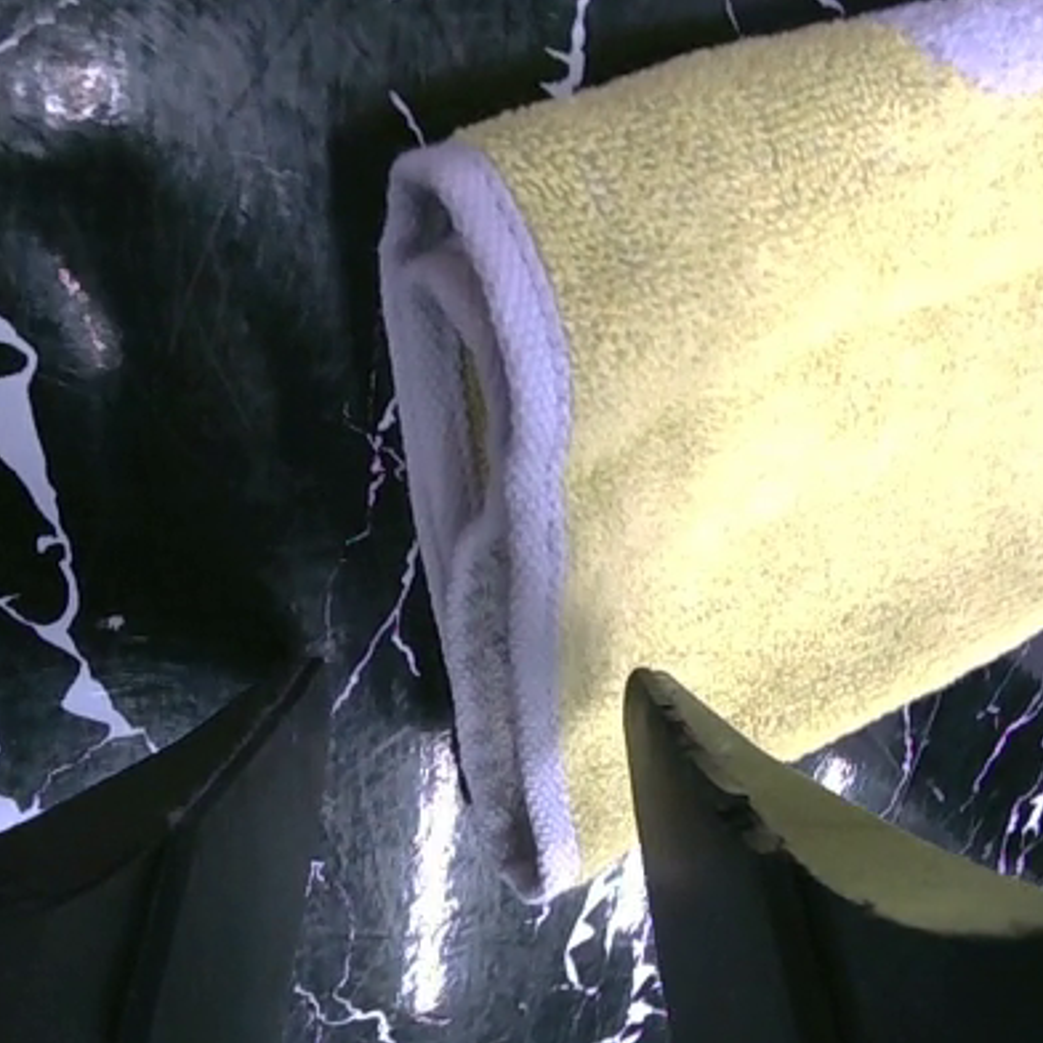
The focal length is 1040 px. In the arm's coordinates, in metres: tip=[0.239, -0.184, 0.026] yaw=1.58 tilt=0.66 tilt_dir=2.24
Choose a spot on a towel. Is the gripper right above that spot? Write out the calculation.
Towel: pixel (823, 349)
Spot straight below the gripper: (474, 700)
Error right in the picture ≈ 0.057 m
Error up in the picture ≈ 0.045 m
Picture right, in the arm's axes = (cos(yaw), sin(yaw)) = (cos(1.58), sin(1.58)) = (-0.009, 1.000)
Picture up, in the arm's axes = (-sin(yaw), cos(yaw)) = (-1.000, -0.009)
Move = error right × picture right + error up × picture up = 0.057 × (-0.009, 1.000) + 0.045 × (-1.000, -0.009) = (-0.046, 0.057) m
New position = tip + move = (0.239, -0.184) + (-0.046, 0.057) = (0.193, -0.127) m
Length of the move = √((-0.046)² + 0.057²) = 0.073 m
Lined up (within 0.02 m)? 0.073 ≥ 0.02, so no
